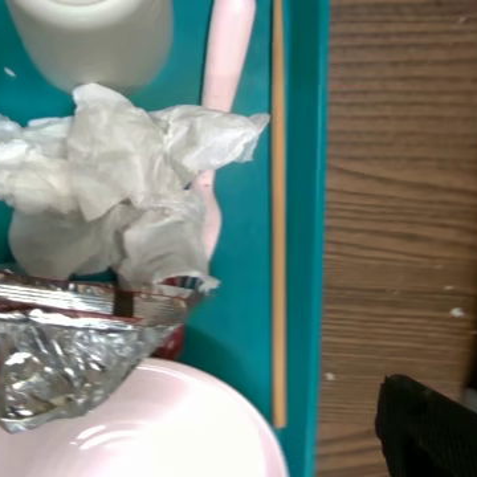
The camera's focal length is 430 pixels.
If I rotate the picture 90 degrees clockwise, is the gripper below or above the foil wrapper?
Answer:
below
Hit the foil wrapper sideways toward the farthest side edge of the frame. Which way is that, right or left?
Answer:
right
